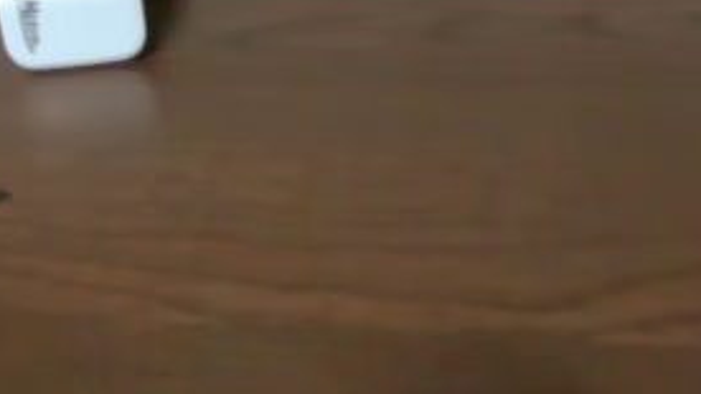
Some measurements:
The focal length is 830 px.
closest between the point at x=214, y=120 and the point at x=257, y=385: the point at x=257, y=385
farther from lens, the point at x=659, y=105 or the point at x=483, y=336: the point at x=659, y=105
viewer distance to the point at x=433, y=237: 37.0 cm
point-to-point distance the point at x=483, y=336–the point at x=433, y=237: 5.8 cm
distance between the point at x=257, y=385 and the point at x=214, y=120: 18.4 cm
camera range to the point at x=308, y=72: 48.9 cm
